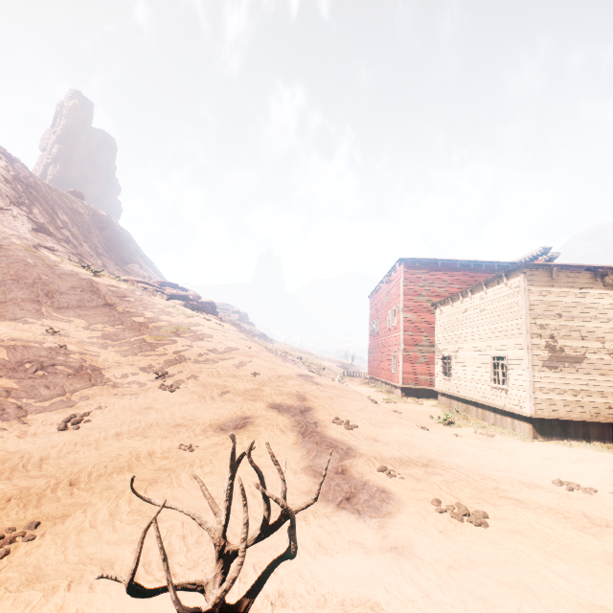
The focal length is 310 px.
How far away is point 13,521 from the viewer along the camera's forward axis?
4.35 m

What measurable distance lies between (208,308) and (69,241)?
14.3 m

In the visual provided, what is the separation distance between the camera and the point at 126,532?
4254 mm

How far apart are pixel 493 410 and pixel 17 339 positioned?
19.4 metres

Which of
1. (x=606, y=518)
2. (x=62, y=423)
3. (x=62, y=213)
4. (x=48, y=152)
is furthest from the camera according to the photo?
(x=48, y=152)

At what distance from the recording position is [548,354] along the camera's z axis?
12516mm

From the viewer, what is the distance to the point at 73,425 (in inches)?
299

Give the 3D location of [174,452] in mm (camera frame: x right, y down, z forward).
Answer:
(-2884, 3198, 6711)

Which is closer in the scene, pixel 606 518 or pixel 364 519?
pixel 364 519

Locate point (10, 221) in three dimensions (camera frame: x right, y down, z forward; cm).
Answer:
(-2252, -644, 2328)

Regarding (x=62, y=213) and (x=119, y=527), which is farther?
(x=62, y=213)

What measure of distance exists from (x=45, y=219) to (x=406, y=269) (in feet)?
109

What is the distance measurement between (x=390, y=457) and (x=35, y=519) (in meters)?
6.69

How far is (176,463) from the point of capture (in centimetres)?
625

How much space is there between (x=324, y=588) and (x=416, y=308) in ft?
75.1

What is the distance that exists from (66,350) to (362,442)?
10.2 meters

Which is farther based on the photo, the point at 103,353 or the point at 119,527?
the point at 103,353

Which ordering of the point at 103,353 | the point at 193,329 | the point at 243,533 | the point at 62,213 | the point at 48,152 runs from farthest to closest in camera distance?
1. the point at 48,152
2. the point at 62,213
3. the point at 193,329
4. the point at 103,353
5. the point at 243,533

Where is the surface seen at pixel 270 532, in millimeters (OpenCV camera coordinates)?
(-284, 1781, 2420)

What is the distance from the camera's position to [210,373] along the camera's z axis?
11648 millimetres

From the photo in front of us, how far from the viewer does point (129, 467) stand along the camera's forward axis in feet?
19.7

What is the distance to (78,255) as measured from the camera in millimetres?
27641

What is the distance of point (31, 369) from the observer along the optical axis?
9.03 m
